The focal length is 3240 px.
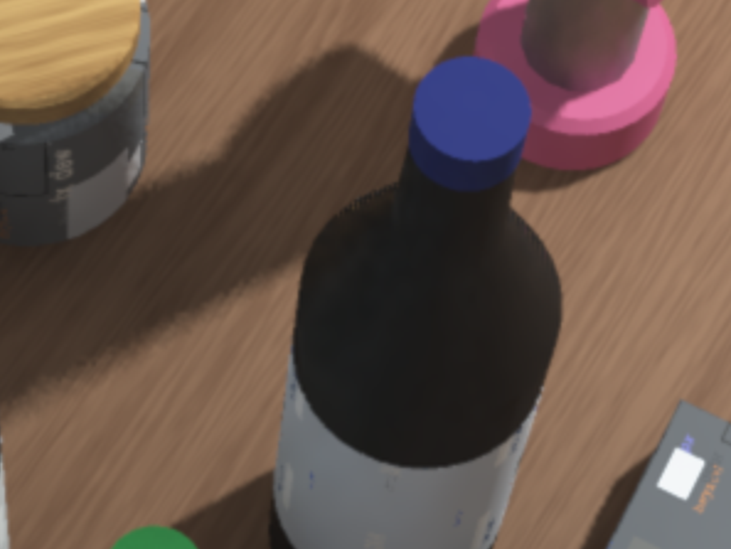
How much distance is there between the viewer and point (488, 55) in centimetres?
113.8

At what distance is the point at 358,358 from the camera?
2.967 feet

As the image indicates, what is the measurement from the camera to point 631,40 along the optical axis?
3.644ft

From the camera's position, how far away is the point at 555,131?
1130 mm

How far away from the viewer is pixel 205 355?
3.666 ft

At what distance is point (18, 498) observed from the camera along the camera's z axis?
109.0 centimetres

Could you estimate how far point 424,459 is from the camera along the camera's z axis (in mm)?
936

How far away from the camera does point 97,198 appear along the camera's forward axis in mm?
1110
